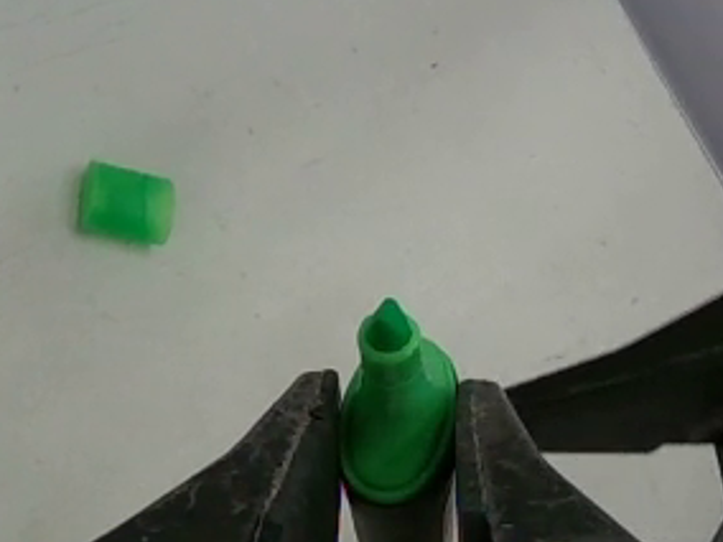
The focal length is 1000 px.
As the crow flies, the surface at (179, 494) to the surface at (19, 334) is 265 mm.
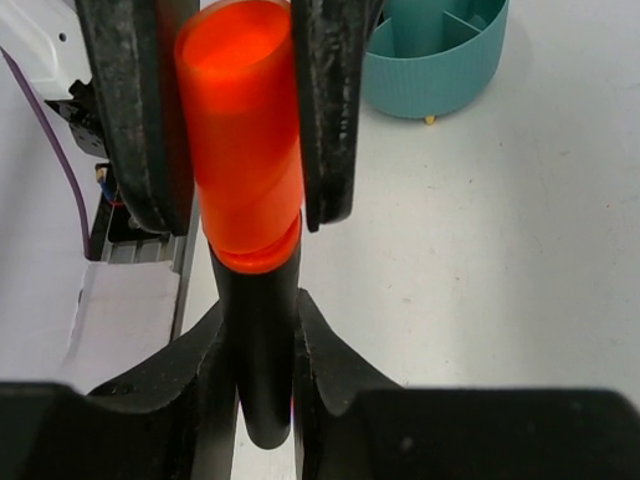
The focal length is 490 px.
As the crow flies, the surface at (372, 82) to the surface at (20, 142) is 482 mm.
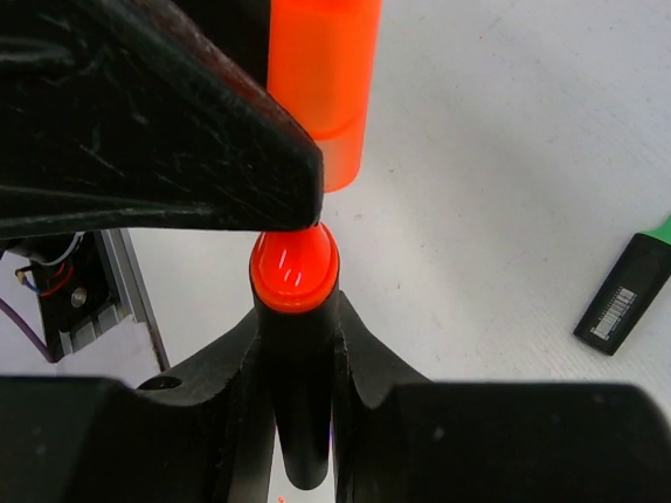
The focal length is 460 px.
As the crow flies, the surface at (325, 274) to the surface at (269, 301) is 11 mm.
